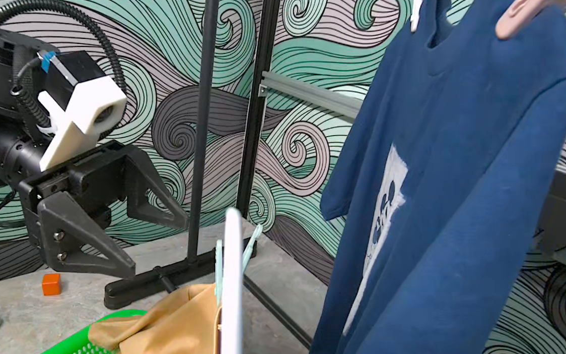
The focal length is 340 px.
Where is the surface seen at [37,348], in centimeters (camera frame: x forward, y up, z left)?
(48.8, -26.9, 41.4)

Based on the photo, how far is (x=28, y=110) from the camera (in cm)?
24.4

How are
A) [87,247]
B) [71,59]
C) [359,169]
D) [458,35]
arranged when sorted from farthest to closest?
[359,169] → [458,35] → [87,247] → [71,59]

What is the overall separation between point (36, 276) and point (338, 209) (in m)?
0.621

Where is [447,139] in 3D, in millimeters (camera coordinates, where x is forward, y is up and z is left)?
(247, 20, -104)

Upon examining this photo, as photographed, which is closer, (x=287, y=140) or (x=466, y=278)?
(x=466, y=278)

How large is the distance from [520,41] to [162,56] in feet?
2.231

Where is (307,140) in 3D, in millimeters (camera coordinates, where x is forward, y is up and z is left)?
(866, 78, -54)

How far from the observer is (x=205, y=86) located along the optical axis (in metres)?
0.606

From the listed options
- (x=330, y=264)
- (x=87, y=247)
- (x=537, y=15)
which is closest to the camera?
(x=537, y=15)

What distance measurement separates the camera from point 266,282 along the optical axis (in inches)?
31.11

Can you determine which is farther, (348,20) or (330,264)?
(330,264)

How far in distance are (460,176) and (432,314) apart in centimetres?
9.0

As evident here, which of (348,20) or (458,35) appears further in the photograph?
(348,20)

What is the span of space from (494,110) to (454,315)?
103mm

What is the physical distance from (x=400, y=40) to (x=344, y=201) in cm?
22.0

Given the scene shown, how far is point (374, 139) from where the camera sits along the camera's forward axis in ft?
1.598

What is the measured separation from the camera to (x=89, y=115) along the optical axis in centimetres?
22.8

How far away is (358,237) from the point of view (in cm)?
51.6

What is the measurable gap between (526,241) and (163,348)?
0.897 ft

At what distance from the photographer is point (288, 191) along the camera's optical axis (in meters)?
0.929

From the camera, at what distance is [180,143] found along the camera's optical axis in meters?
0.838

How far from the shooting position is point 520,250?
16.7 centimetres
